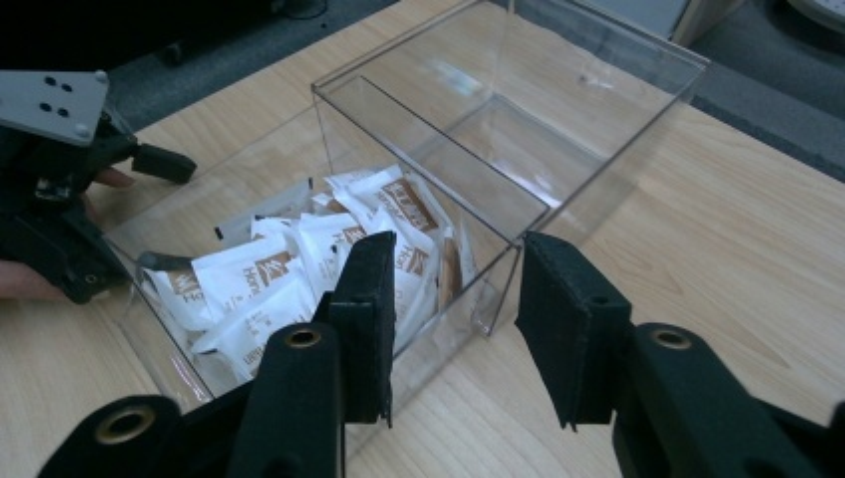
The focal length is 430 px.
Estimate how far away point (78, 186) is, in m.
0.275
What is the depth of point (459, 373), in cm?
26.9
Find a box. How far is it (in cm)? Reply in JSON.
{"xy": [509, 102], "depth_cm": 40.4}
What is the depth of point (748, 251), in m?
0.317
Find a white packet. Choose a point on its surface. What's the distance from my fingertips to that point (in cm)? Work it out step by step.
Where the fingertips would meet: at (456, 263), depth ≈ 11.2 cm
White packet: at (236, 271), depth ≈ 23.2 cm
Ahead = object depth - fingertip depth = 23.2 - 11.2 = 12.0 cm
Right of the fingertips ≈ -10.9 cm
Down from the fingertips ≈ 1.1 cm
Distance = √(ahead² + right² + down²) = √(12.0² + (-10.9)² + 1.1²) = 16.2 cm
